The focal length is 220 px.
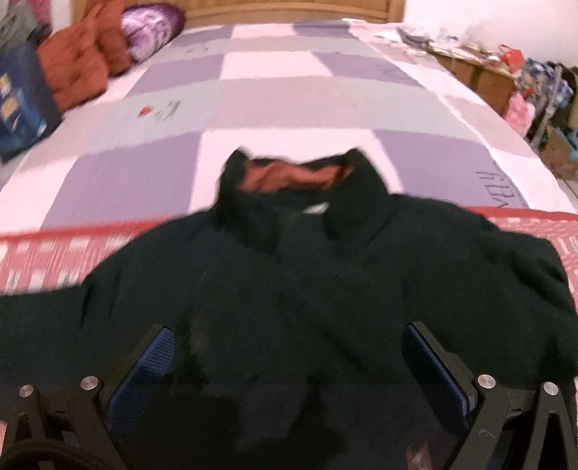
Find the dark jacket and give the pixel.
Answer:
[289, 274]

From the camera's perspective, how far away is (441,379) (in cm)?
5.6

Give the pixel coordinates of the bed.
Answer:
(274, 105)

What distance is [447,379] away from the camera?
54mm
